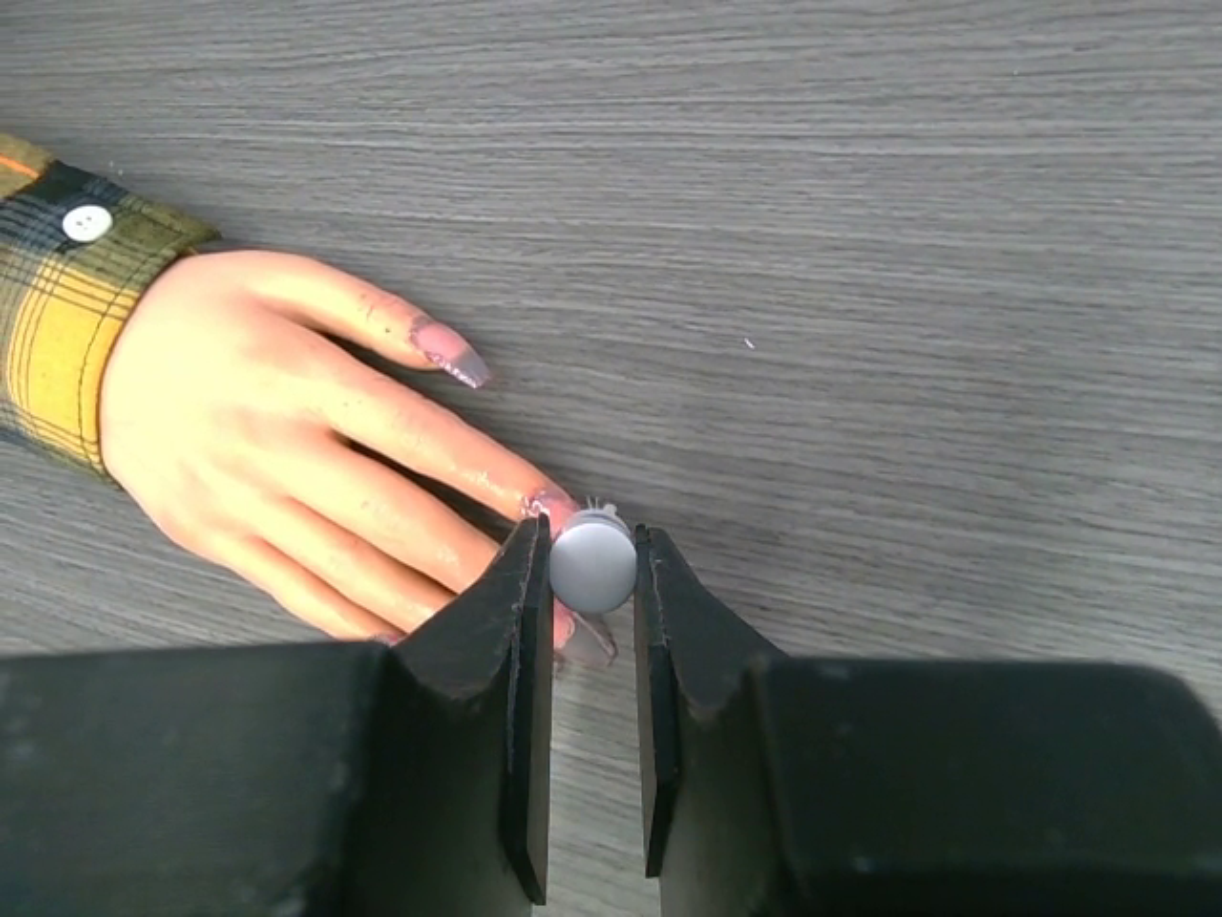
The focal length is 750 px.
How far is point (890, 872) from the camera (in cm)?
3.1
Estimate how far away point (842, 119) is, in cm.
18.8
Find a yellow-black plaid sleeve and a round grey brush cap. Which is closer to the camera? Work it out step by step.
Yellow-black plaid sleeve: pixel (69, 295), depth ≈ 20.1 cm
Round grey brush cap: pixel (592, 553), depth ≈ 12.9 cm
Depths: 12.9 < 20.1
Closer to the camera: round grey brush cap
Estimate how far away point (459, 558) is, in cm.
17.5
